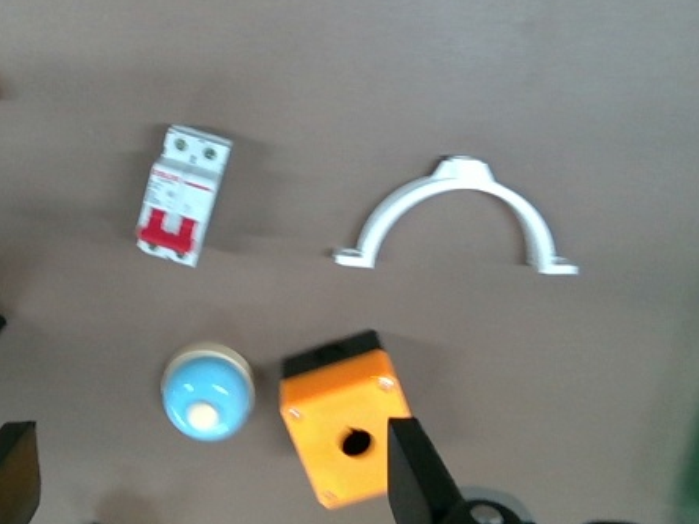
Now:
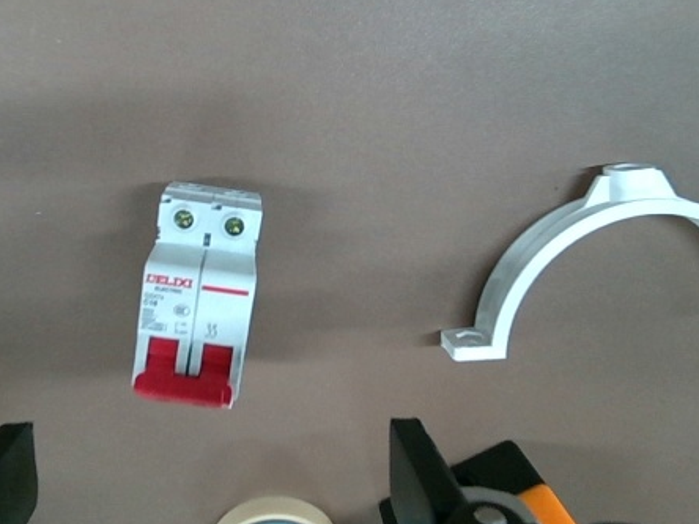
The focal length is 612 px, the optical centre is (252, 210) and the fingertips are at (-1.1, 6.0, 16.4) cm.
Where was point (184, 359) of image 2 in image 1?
[168, 223]
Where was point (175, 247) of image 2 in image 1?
[172, 160]
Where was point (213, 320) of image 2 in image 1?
[189, 203]
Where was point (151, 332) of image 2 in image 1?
[151, 204]
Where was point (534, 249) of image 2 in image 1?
[396, 199]
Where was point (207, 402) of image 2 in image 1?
[178, 248]
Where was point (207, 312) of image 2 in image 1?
[186, 197]
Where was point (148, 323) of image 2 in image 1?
[150, 198]
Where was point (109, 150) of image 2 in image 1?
[141, 98]
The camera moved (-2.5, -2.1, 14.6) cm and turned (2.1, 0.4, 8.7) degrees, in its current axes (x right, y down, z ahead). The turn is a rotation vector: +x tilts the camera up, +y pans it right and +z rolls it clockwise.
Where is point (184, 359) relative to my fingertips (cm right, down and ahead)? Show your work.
In image 1: (168, 223)
Lens distortion: small
Without the rotation = (168, 223) rotated by (-2.1, -0.4, -8.7) degrees = (168, 258)
Parallax in y = 258 - 359 = -101 px
Pixels from centre = 258 - 210 = 48 px
Depth = (focal length * move down - pixels from centre * move ahead) / parallax = (612 * (-2.1) - 48 * 14.6) / (-101) = (-1285.2 - 700.8) / (-101) = -1986 / (-101) = 19.7 cm
Right of the camera = (x - centre x) * depth / focal length = (184 - 252) * 19.7 / 612 = -2.2 cm
Down from the camera = (y - centre y) * depth / focal length = (359 - 210) * 19.7 / 612 = 4.8 cm
Offset = (right, down, depth) - fingertips = (-2.2, 4.8, 19.7) - (-1.1, 6.0, 16.4) = (-1.1, -1.2, 3.3) cm
Would the fingertips close on that exact spot? no
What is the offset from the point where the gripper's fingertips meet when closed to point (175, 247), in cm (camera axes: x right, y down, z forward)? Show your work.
In image 1: (172, 160)
Lens distortion: small
Without the rotation = (172, 160) rotated by (-2.1, -0.4, -8.7) degrees = (163, 195)
Parallax in y = 195 - 247 = -52 px
Pixels from centre = 195 - 210 = -15 px
Depth = (focal length * move down - pixels from centre * move ahead) / parallax = (612 * (-2.1) - (-15) * 14.6) / (-52) = (-1285.2 - (-219)) / (-52) = -1066.2 / (-52) = 20.5 cm
Right of the camera = (x - centre x) * depth / focal length = (175 - 252) * 20.5 / 612 = -2.6 cm
Down from the camera = (y - centre y) * depth / focal length = (247 - 210) * 20.5 / 612 = 1.2 cm
Offset = (right, down, depth) - fingertips = (-2.6, 1.2, 20.5) - (-1.1, 6.0, 16.4) = (-1.5, -4.8, 4.1) cm
Would the fingertips close on that exact spot? no
